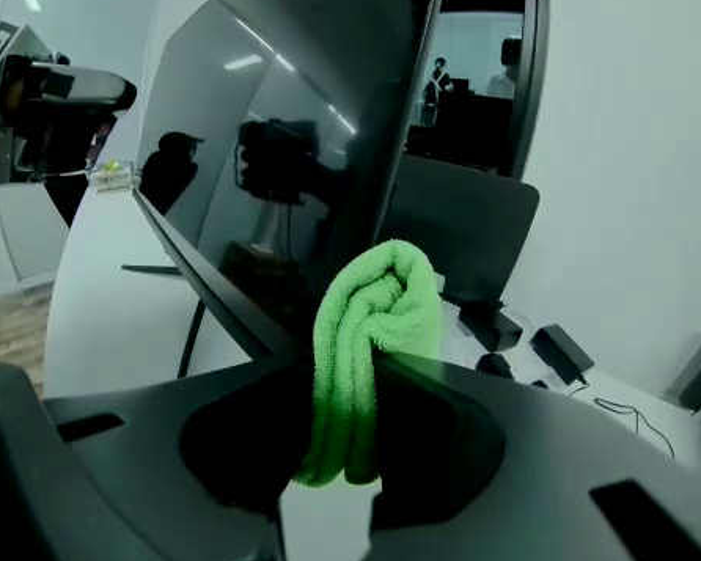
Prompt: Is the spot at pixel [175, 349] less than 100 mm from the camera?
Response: Nope.

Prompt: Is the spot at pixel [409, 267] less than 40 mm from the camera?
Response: Nope.

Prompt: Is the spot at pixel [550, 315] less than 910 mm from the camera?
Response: Yep.

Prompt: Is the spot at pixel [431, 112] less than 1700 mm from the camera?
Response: Yep.

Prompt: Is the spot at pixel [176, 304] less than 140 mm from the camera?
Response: Nope.

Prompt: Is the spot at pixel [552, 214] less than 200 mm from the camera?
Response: Nope.

